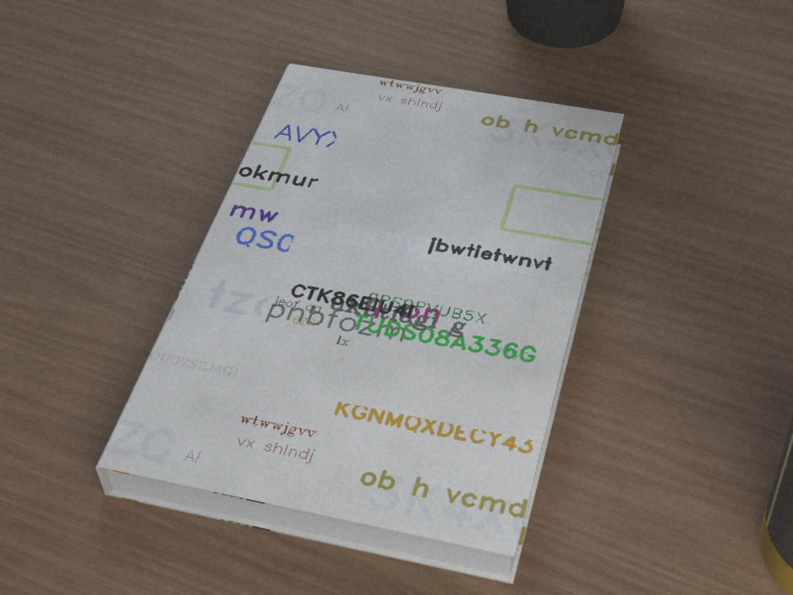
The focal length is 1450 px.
Prompt: Looking at this photo, what's the depth of pixel column 355, row 441 in centimeters?
Response: 51.2 centimeters

Prompt: Could you work out the distance between the book seen at column 377, row 322 and pixel column 109, row 416 in centimeters?
Response: 10.7 centimeters

Prompt: Depth estimate for the book seen at column 377, row 322, please. (in centimeters)
Response: 54.6 centimeters

Prompt: What's the camera's distance to pixel column 716, row 388 in centimeters?
Response: 54.4 centimeters

Prompt: How far is pixel column 453, row 254 from where the picture was taken in centimeters?
Response: 56.7 centimeters

Prompt: Distance between pixel column 453, row 254 and pixel column 716, row 388 please
(in centimeters)
Response: 11.3 centimeters

Prompt: Checking: how far is pixel column 317, row 411 from my camera right now in centimeters?
Response: 52.1 centimeters

Prompt: Can you tell how far pixel column 109, row 416 is from the camera in centimeters?
Response: 54.6 centimeters

